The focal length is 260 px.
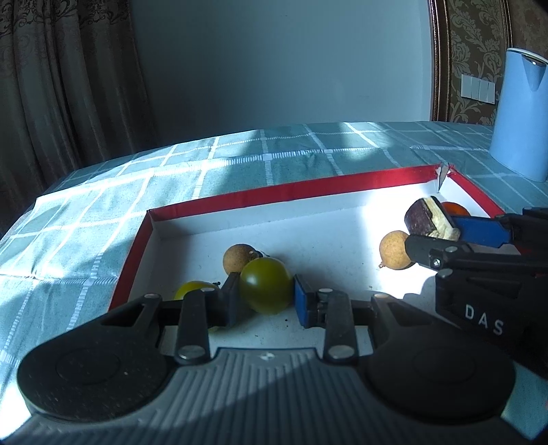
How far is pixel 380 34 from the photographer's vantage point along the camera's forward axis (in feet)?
2.275

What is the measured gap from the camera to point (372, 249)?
0.632 feet

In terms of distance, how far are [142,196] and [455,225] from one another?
34.3 centimetres

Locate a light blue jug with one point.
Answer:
(520, 115)

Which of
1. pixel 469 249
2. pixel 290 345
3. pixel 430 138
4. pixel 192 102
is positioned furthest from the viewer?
pixel 192 102

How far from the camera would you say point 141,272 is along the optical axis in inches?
7.14

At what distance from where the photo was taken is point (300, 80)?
2.899ft

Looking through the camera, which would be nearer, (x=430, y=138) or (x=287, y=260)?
(x=287, y=260)

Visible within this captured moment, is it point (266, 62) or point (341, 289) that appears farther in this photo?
point (266, 62)

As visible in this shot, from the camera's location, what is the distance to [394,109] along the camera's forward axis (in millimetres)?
854

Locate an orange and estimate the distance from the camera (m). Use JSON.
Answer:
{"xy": [453, 208], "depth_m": 0.172}

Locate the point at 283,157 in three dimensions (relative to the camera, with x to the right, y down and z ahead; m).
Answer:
(0.023, -0.084, 0.358)

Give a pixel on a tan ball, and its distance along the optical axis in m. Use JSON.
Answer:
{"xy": [236, 258], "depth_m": 0.168}

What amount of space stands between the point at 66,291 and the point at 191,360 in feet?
0.705

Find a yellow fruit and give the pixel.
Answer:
(192, 287)

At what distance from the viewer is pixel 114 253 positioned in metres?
0.222

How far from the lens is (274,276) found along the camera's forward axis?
0.449ft

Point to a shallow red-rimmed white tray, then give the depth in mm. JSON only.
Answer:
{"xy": [239, 199], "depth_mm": 227}

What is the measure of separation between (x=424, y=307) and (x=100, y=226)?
0.341 meters

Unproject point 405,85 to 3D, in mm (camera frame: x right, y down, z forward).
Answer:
(534, -506, 781)

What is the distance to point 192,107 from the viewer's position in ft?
3.350

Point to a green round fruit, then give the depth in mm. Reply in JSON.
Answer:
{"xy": [264, 289], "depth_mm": 135}

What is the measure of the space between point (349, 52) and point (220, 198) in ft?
2.894
